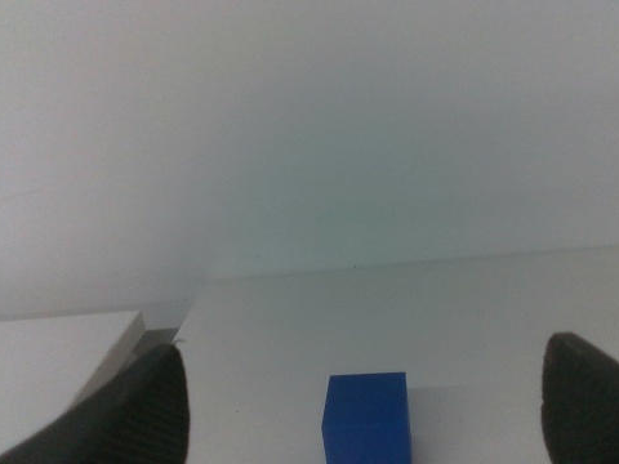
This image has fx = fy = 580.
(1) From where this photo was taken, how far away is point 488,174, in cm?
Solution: ~59.6 cm
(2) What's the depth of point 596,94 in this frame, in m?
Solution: ~0.556 m
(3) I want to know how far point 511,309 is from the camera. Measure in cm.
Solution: ~52.6 cm
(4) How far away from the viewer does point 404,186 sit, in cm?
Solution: ~60.8 cm
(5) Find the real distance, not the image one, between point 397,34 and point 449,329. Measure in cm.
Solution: ~28.0 cm
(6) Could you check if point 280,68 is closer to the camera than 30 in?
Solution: Yep
